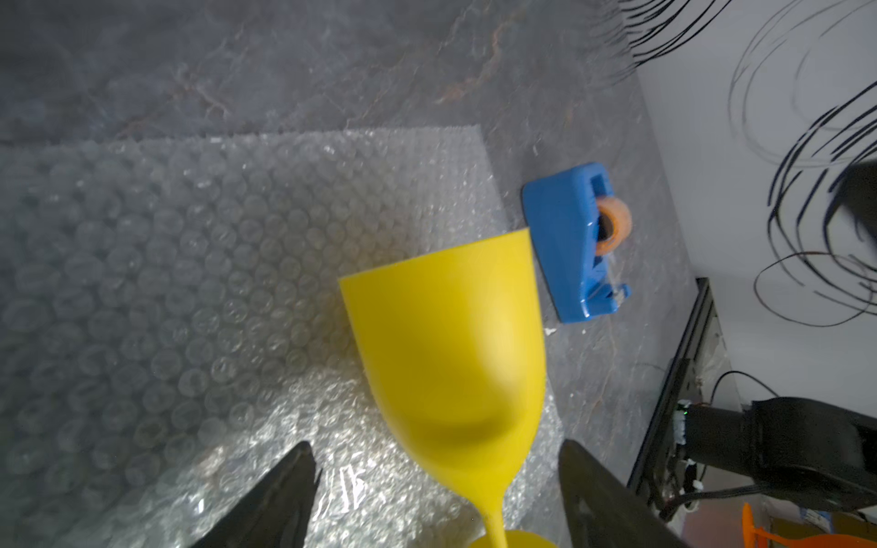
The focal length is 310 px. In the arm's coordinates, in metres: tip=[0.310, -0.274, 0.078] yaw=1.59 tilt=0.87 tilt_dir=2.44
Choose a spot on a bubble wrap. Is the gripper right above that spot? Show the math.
Bubble wrap: pixel (178, 347)
Where the gripper would land: (347, 404)
Gap right in the picture ~ -0.066 m
Gap up in the picture ~ 0.028 m
Picture right, in the arm's axes = (cos(yaw), sin(yaw)) = (cos(1.59), sin(1.59)) = (-0.019, 1.000)
Picture up, in the arm's axes = (-sin(yaw), cos(yaw)) = (-1.000, -0.019)
Move = gap right * picture right + gap up * picture up = -0.066 * (-0.019, 1.000) + 0.028 * (-1.000, -0.019) = (-0.027, -0.067) m
New position = tip + move = (0.310, -0.274) + (-0.027, -0.067) = (0.283, -0.341) m
Length of the move = sqrt((-0.027)**2 + (-0.067)**2) = 0.072 m
Lined up (within 0.02 m)? 0.072 >= 0.02, so no
